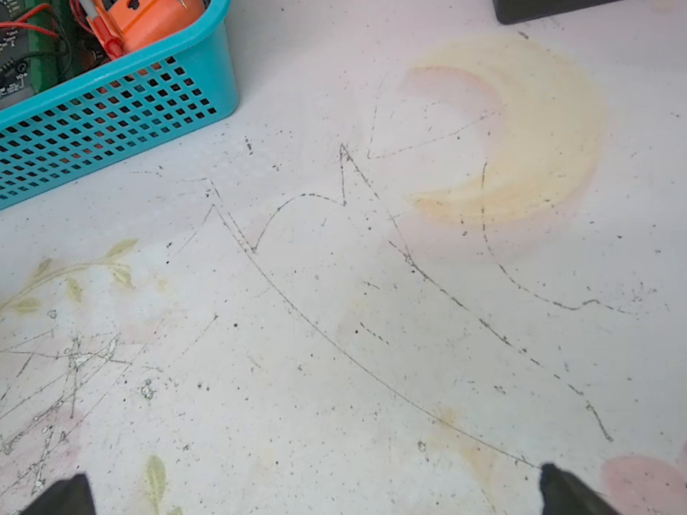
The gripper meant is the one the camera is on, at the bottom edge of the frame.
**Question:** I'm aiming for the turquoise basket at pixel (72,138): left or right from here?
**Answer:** Left

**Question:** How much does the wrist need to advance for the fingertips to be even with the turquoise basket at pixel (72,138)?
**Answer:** 0.296 m

